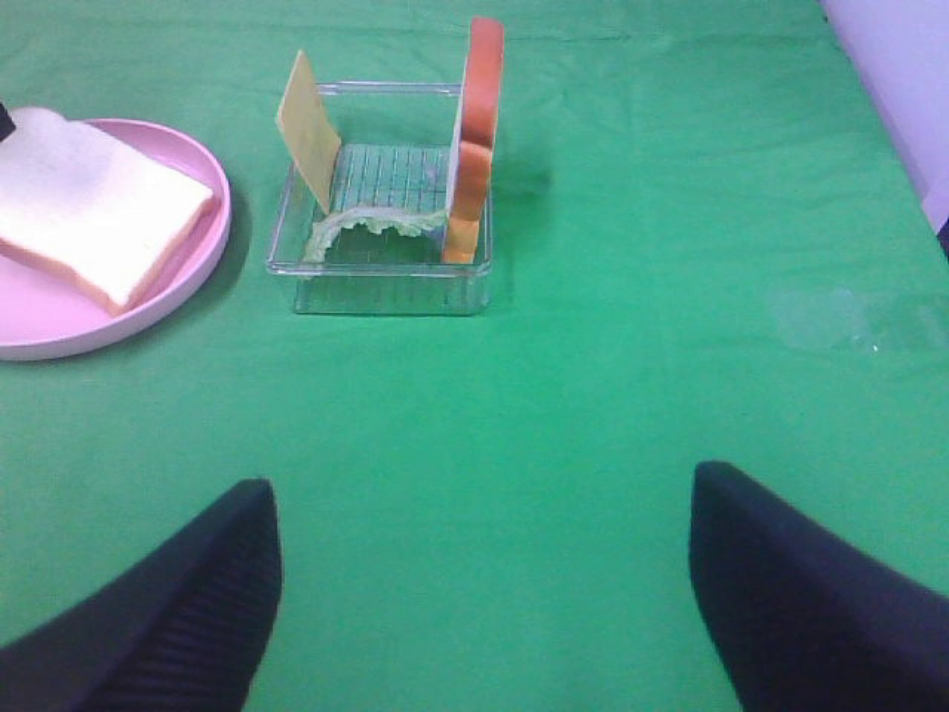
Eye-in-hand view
* **range to the bread near (94, 214):** 48 centimetres
* **L/R of the bread near (94, 214) w.r.t. gripper:** left
